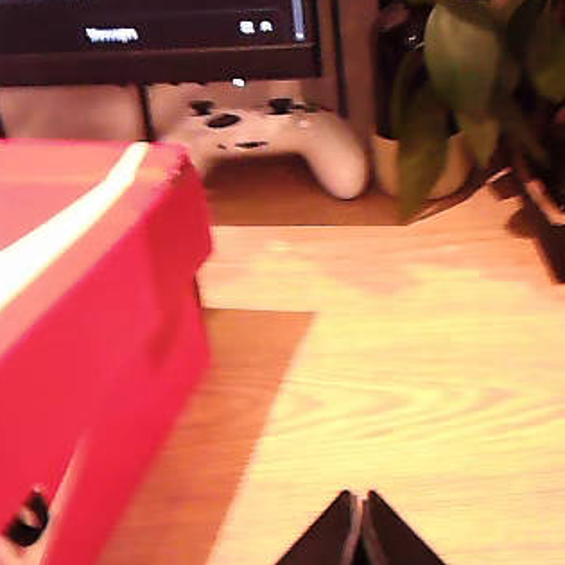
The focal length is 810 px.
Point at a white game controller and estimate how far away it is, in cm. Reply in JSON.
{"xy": [286, 124], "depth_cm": 56.9}
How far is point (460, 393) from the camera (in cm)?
37.9
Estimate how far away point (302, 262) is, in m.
0.497
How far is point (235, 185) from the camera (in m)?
0.604
